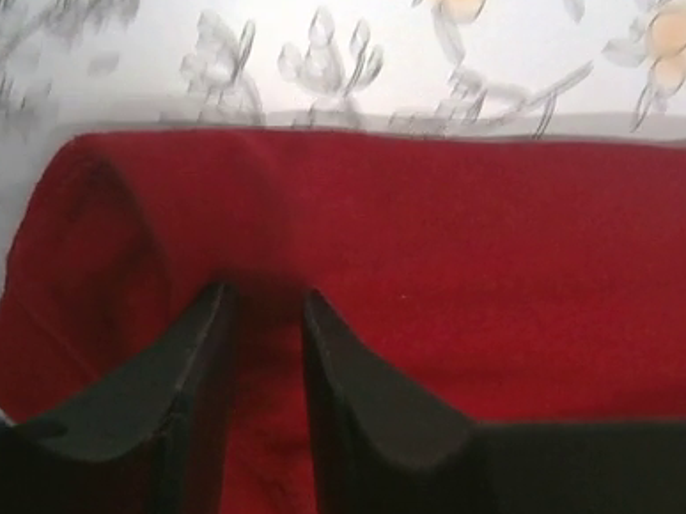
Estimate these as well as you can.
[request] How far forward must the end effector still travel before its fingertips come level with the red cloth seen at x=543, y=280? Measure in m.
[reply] About 0.010 metres
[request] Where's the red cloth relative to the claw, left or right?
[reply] Right
